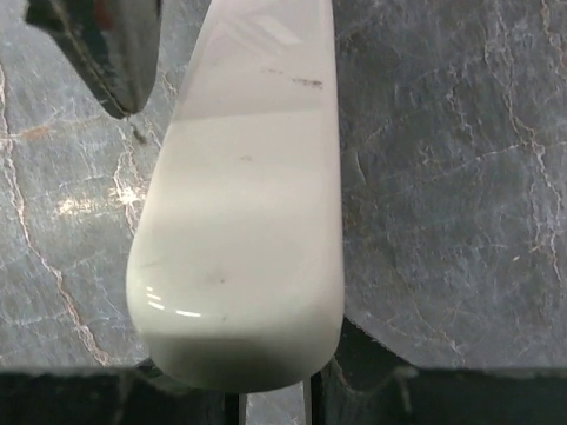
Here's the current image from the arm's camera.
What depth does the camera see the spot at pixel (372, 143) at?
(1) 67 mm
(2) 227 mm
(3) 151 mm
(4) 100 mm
3
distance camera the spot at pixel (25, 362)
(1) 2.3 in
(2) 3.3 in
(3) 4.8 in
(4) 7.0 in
4
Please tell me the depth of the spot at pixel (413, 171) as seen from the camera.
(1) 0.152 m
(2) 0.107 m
1
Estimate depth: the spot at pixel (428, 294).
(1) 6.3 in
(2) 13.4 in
1
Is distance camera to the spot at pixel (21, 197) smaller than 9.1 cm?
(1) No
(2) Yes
1
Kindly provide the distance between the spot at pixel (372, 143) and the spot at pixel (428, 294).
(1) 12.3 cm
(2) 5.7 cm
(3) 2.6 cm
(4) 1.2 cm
2
